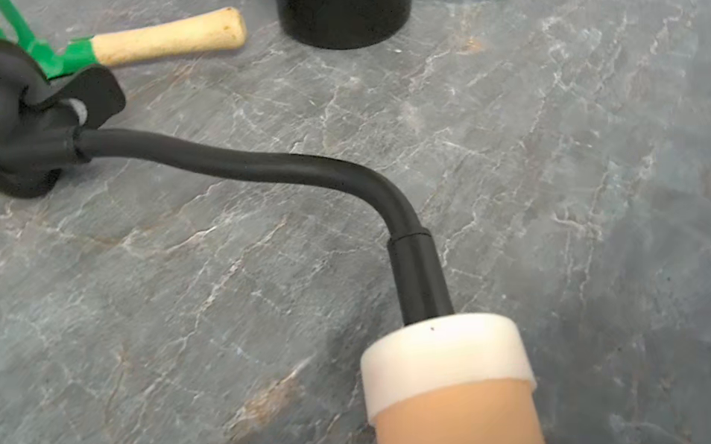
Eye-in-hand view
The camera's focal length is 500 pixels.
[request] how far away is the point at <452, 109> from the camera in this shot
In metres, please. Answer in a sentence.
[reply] The depth is 0.28 meters.
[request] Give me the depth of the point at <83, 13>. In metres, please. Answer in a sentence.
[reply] The camera is 0.36 meters from the point at <83, 13>.
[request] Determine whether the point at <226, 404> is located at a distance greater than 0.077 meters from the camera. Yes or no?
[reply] yes
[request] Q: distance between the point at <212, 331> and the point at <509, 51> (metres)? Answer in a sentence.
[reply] They're about 0.24 meters apart.
